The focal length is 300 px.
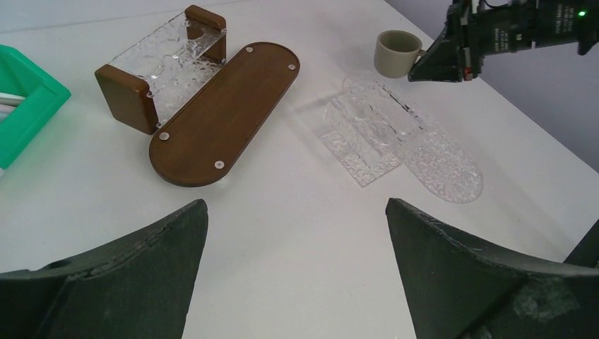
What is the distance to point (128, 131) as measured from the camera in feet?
1.290

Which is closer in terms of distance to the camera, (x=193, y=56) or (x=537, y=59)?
(x=193, y=56)

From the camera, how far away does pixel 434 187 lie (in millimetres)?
440

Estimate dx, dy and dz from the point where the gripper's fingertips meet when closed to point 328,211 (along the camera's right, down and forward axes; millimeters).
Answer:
(36, 34, 235)

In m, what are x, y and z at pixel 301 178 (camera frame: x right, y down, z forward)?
(0.001, 0.010, 0.405)

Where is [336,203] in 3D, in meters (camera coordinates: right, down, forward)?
(0.046, 0.042, 0.394)

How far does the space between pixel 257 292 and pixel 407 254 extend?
0.231 meters

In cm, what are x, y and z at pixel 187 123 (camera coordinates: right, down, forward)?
(-14.6, -6.1, 38.8)

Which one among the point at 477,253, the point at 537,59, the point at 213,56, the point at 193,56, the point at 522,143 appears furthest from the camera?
the point at 537,59

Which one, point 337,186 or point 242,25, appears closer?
point 337,186

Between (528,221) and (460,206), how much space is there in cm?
11.0

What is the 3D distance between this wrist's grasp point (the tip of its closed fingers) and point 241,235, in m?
0.213

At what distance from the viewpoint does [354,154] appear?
0.447 m

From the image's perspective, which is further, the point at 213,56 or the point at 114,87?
the point at 213,56

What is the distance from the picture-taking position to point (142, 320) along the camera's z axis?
0.286 feet

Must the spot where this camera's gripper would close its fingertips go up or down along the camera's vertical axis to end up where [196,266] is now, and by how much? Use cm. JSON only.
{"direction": "down", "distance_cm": 2.5}

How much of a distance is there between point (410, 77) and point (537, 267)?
450 millimetres

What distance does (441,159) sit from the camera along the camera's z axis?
1.554 ft

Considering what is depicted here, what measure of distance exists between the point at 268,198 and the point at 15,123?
0.287 meters

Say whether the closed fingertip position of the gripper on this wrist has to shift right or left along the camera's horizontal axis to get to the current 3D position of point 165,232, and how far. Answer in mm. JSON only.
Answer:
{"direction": "left", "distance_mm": 44}

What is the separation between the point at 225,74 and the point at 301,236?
26.9 centimetres

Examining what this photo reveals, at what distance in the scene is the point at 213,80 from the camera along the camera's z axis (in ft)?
1.453

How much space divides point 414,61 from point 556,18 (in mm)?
170

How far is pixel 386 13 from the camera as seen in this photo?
0.720 m

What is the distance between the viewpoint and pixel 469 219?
0.421 metres

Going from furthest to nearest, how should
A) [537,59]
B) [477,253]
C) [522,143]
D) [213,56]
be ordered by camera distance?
[537,59]
[522,143]
[213,56]
[477,253]

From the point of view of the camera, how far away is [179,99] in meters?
0.424
